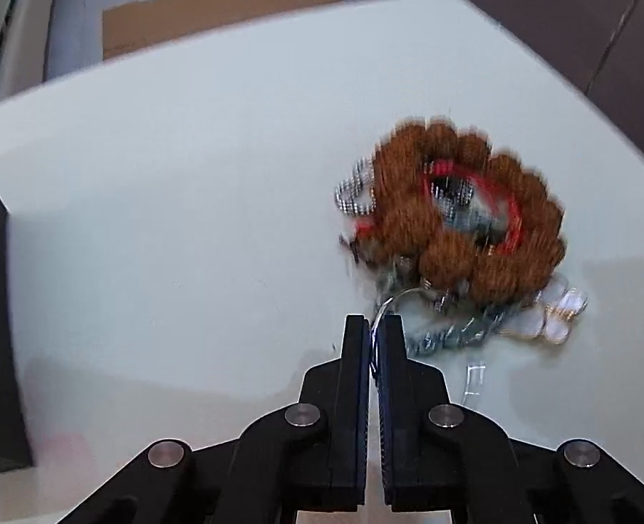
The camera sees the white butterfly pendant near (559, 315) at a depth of 0.156 m.
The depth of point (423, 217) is 0.148 m.
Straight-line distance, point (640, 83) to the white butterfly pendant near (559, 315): 0.520 m.
